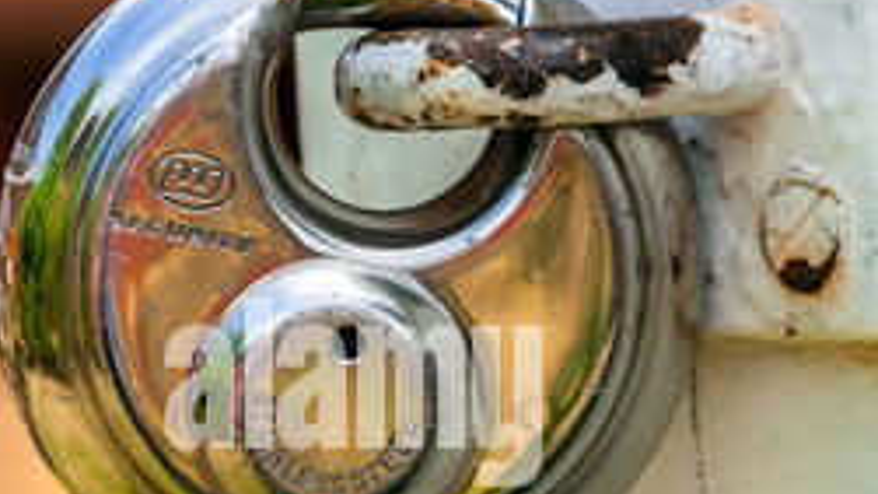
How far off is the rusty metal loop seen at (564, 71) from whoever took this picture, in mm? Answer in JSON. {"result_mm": 417}
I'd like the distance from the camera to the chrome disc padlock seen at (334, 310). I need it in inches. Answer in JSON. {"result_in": 16.7}
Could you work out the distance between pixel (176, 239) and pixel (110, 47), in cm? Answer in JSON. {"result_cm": 2.1}
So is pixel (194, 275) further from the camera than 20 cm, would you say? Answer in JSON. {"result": true}
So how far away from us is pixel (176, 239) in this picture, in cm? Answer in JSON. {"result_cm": 42.9}
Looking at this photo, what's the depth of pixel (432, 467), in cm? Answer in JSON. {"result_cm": 42.8}
